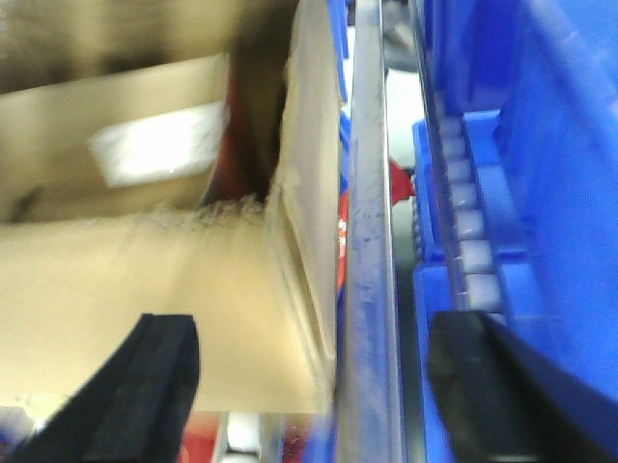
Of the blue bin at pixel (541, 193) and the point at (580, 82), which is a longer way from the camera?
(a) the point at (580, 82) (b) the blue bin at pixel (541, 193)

(b)

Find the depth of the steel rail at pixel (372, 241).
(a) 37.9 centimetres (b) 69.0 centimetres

(a)

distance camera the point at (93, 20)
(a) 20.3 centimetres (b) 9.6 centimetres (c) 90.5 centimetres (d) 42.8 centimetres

(d)

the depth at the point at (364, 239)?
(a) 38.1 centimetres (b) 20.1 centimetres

(a)

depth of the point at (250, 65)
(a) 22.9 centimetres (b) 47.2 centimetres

(b)

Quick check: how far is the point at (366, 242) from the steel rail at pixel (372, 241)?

0.5 centimetres.

